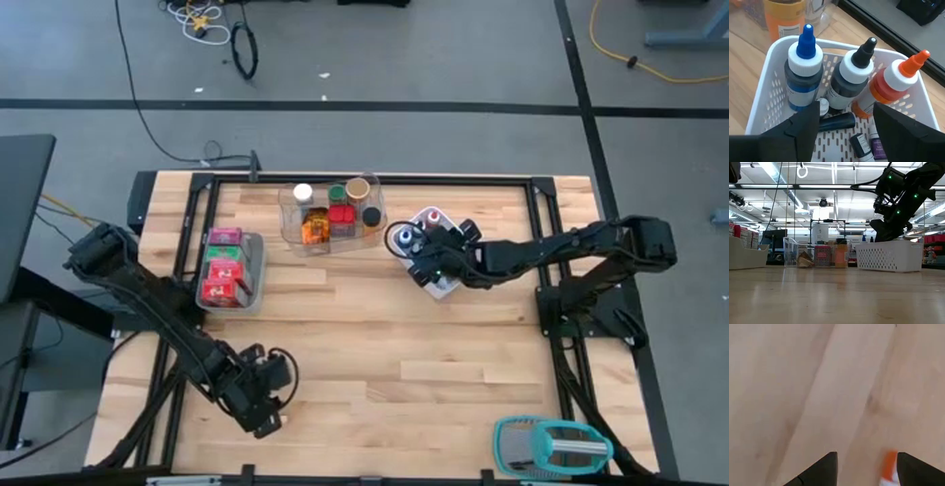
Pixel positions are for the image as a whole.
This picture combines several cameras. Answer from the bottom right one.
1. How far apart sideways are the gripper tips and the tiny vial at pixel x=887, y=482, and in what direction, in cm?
Approximately 2.0 cm to the right.
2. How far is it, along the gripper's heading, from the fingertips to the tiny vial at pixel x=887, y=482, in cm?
4.0 cm or so.
